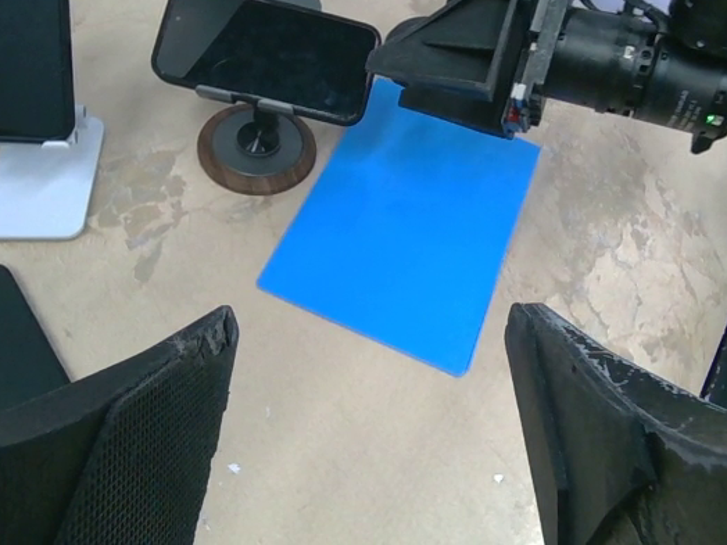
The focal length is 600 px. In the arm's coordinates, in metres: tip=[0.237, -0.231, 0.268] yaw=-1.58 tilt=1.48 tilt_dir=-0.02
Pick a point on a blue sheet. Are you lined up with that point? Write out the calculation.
Blue sheet: pixel (387, 257)
Going straight down, the gripper lands at: (321, 518)
Gap right in the picture ≈ 0.033 m
Gap up in the picture ≈ 0.180 m
Picture right, in the arm's axes = (cos(yaw), sin(yaw)) = (cos(-1.58), sin(-1.58)) = (-0.009, -1.000)
Picture up, in the arm's axes = (-sin(yaw), cos(yaw)) = (1.000, -0.009)
Move = gap right × picture right + gap up × picture up = 0.033 × (-0.009, -1.000) + 0.180 × (1.000, -0.009) = (0.180, -0.035) m
New position = tip + move = (0.237, -0.231) + (0.180, -0.035) = (0.417, -0.266) m
Distance to move = √(0.180² + (-0.035)²) = 0.183 m
Lined up (within 0.02 m)? 0.183 ≥ 0.02, so no
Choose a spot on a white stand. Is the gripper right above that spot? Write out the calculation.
White stand: pixel (36, 199)
Going straight down, the gripper lands at: (321, 518)
Gap right in the picture ≈ -0.217 m
Gap up in the picture ≈ 0.190 m
Picture right, in the arm's axes = (cos(yaw), sin(yaw)) = (cos(-1.58), sin(-1.58)) = (-0.009, -1.000)
Picture up, in the arm's axes = (-sin(yaw), cos(yaw)) = (1.000, -0.009)
Move = gap right × picture right + gap up × picture up = -0.217 × (-0.009, -1.000) + 0.190 × (1.000, -0.009) = (0.192, 0.215) m
New position = tip + move = (0.237, -0.231) + (0.192, 0.215) = (0.429, -0.016) m
Distance to move = √(0.192² + 0.215²) = 0.288 m
Lined up (within 0.02 m)? 0.288 ≥ 0.02, so no
